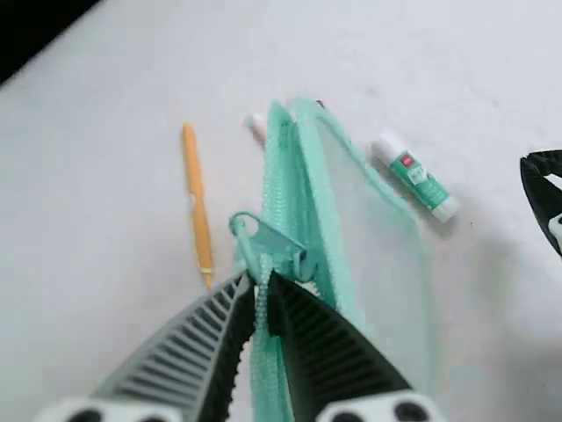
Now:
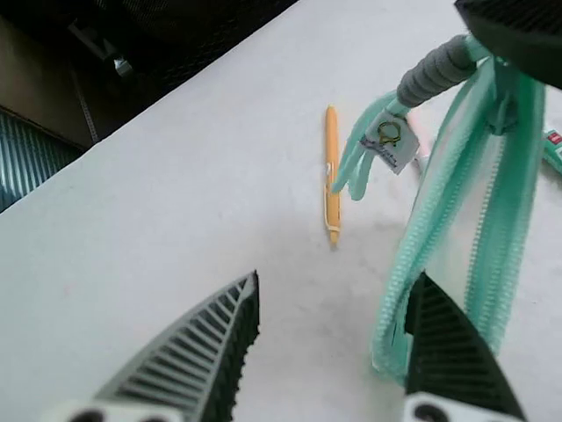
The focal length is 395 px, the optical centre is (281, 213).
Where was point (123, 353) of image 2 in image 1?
out of view
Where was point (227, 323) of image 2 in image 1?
on the gripper
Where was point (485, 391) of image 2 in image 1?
on the gripper
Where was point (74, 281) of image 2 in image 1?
out of view
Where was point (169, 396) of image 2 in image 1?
on the gripper
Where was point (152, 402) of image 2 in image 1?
on the gripper
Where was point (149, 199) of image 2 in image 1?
out of view
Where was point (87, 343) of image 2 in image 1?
out of view
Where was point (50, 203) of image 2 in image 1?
out of view
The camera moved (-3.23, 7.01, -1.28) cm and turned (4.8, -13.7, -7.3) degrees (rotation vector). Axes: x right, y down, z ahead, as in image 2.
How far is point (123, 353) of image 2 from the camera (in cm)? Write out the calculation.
Same point in image 1: out of view, so can't triangulate
Depth by eye ≈ 36.8 cm
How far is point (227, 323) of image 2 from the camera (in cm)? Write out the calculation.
Same point in image 1: it moves with the camera, so can't triangulate
Depth by eye ≈ 10.7 cm
